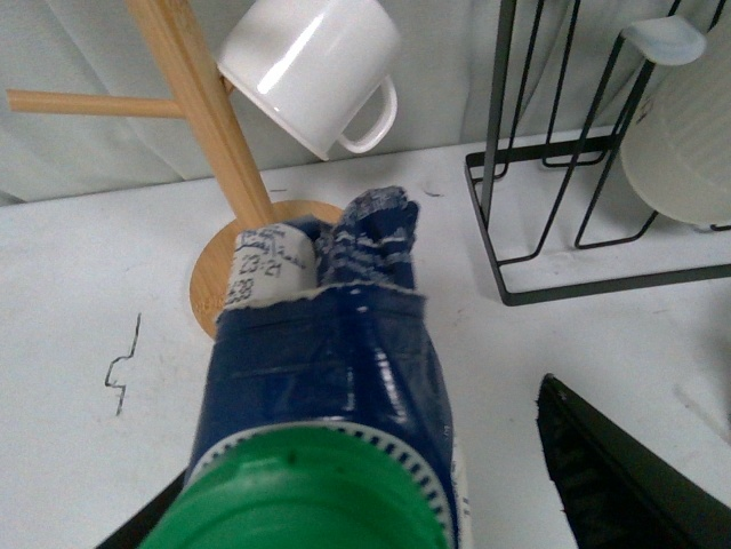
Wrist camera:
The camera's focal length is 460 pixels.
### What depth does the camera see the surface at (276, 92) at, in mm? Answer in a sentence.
The range from the camera to the surface at (276, 92) is 191 mm.

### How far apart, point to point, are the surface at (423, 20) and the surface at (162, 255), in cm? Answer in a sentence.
The distance from the surface at (423, 20) to the surface at (162, 255) is 24.1 cm.

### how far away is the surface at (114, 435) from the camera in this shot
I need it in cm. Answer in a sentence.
The surface at (114, 435) appears at a camera distance of 26.4 cm.

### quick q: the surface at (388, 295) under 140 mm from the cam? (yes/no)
Yes

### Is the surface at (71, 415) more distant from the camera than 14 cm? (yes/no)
Yes

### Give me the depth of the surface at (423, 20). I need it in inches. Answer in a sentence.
The surface at (423, 20) lies at roughly 10.3 in from the camera.

